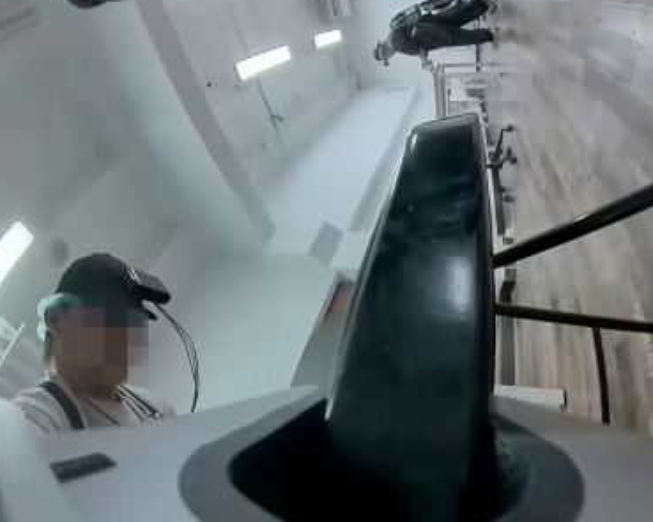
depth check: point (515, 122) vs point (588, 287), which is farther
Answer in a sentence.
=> Out of point (515, 122) and point (588, 287), the one further from the camera is point (515, 122).
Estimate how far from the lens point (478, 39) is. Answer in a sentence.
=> The distance from the camera to point (478, 39) is 2.22 metres.
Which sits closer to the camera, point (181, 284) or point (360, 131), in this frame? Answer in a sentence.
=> Of the two, point (181, 284) and point (360, 131), the one nearest the camera is point (181, 284).
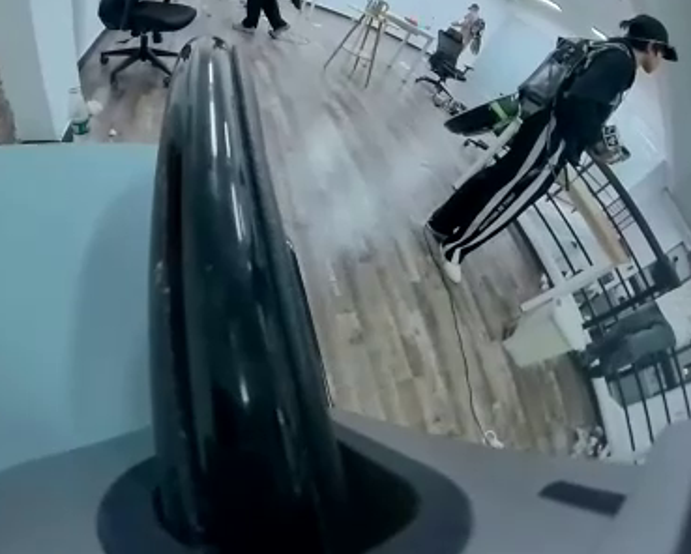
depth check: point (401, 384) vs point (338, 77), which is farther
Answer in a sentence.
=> Out of point (401, 384) and point (338, 77), the one further from the camera is point (338, 77).
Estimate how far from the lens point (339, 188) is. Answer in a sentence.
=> The distance from the camera to point (339, 188) is 1.64 metres.
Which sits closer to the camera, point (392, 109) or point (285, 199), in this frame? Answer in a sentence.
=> Of the two, point (392, 109) and point (285, 199), the one nearest the camera is point (285, 199).
